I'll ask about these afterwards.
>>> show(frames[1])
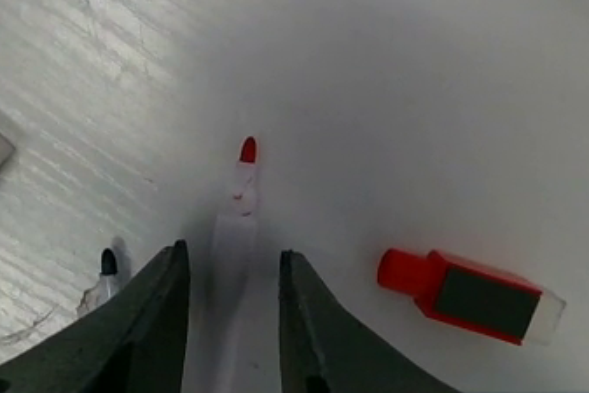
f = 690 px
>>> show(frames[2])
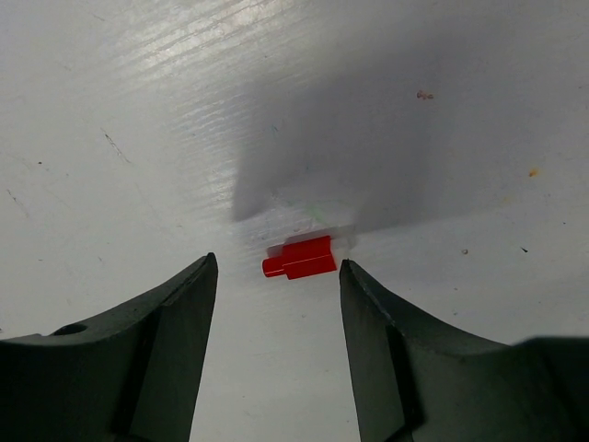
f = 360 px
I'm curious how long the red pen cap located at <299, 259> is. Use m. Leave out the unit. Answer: 0.033
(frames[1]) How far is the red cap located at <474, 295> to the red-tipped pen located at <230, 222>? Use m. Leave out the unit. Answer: 0.055
